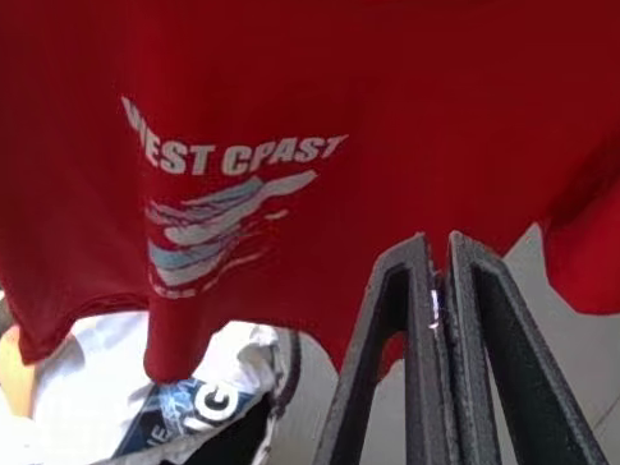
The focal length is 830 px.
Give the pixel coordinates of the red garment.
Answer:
(233, 69)

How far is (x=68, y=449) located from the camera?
2.956 ft

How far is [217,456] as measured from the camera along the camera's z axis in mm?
935

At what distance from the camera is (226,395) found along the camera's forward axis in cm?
93.8

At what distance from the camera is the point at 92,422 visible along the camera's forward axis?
0.921 m

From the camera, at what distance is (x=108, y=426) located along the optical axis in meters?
0.917

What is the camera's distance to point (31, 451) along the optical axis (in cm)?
90.5

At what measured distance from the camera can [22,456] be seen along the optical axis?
0.902 metres
